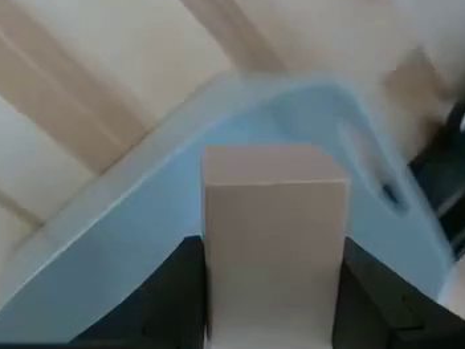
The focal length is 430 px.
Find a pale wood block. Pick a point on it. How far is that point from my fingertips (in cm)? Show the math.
Where the fingertips would meet: pixel (249, 256), depth ~ 10.9 cm
Pale wood block: pixel (274, 186), depth ~ 8.6 cm
Forward = object depth - fingertip depth = 8.6 - 10.9 = -2.3 cm
Right of the fingertips ~ 0.3 cm
Down from the fingertips ~ -1.8 cm
Distance = sqrt(forward**2 + right**2 + down**2) = sqrt((-2.3)**2 + 0.3**2 + (-1.8)**2) = 2.9 cm
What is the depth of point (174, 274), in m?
0.082
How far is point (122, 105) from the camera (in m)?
0.221
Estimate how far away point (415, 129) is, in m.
0.277
